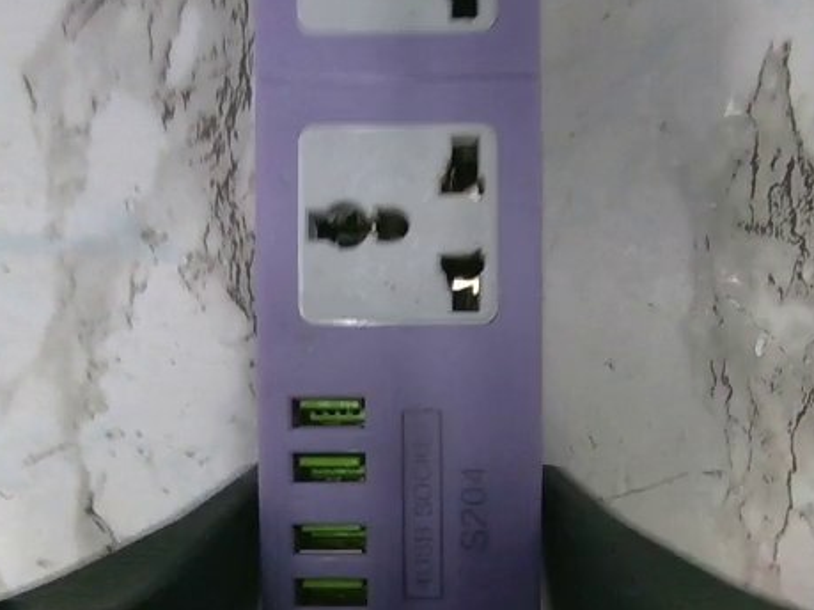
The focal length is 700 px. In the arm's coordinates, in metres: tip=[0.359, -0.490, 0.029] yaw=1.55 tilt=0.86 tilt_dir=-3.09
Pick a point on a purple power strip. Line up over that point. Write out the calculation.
Purple power strip: at (398, 316)
Spot straight below the gripper: (407, 483)
Offset right in the picture ≈ 0.002 m
Offset up in the picture ≈ 0.033 m
Picture right, in the arm's axes = (cos(yaw), sin(yaw)) = (cos(1.55), sin(1.55)) = (0.021, 1.000)
Picture up, in the arm's axes = (-sin(yaw), cos(yaw)) = (-1.000, 0.021)
Move = offset right × picture right + offset up × picture up = 0.002 × (0.021, 1.000) + 0.033 × (-1.000, 0.021) = (-0.033, 0.003) m
Goal = tip + move = (0.359, -0.490) + (-0.033, 0.003) = (0.326, -0.487) m
Distance to move = √((-0.033)² + 0.003²) = 0.033 m
Lined up to begin with (within 0.02 m)? 0.033 ≥ 0.02, so no
